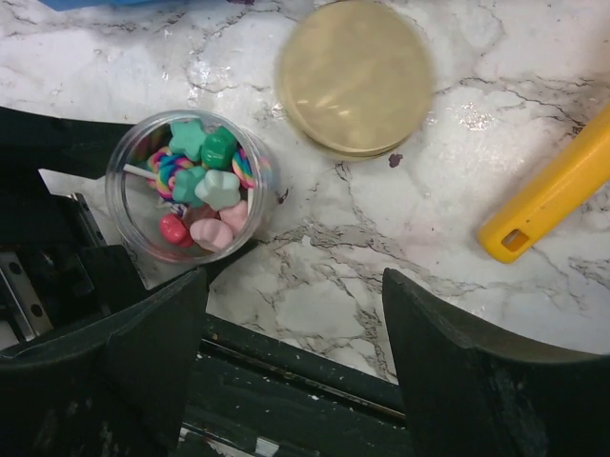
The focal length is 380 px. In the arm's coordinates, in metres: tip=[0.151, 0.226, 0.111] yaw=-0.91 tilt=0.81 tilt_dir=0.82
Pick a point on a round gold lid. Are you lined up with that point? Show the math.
Round gold lid: at (355, 76)
Where the gripper would land if it went straight down: (325, 249)
Error right in the picture ≈ 0.022 m
Error up in the picture ≈ 0.097 m
Picture right, in the arm's axes = (cos(yaw), sin(yaw)) = (cos(-0.91), sin(-0.91)) = (0.614, -0.790)
Picture up, in the arm's axes = (-sin(yaw), cos(yaw)) = (0.790, 0.614)
Move = error right * picture right + error up * picture up = 0.022 * (0.614, -0.790) + 0.097 * (0.790, 0.614) = (0.090, 0.042) m
Target = tip + move = (0.151, 0.226) + (0.090, 0.042) = (0.241, 0.268) m
Distance to move = sqrt(0.090^2 + 0.042^2) = 0.099 m
Lined up (within 0.02 m)? 0.099 >= 0.02, so no
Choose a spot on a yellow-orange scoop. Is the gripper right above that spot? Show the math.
Yellow-orange scoop: at (579, 170)
Where the gripper would land if it went straight down: (325, 249)
Error right in the picture ≈ 0.133 m
Error up in the picture ≈ 0.044 m
Picture right, in the arm's axes = (cos(yaw), sin(yaw)) = (cos(-0.91), sin(-0.91)) = (0.614, -0.790)
Picture up, in the arm's axes = (-sin(yaw), cos(yaw)) = (0.790, 0.614)
Move = error right * picture right + error up * picture up = 0.133 * (0.614, -0.790) + 0.044 * (0.790, 0.614) = (0.116, -0.078) m
Target = tip + move = (0.151, 0.226) + (0.116, -0.078) = (0.267, 0.148) m
Distance to move = sqrt(0.116^2 + (-0.078)^2) = 0.140 m
Lined up (within 0.02 m)? 0.140 >= 0.02, so no
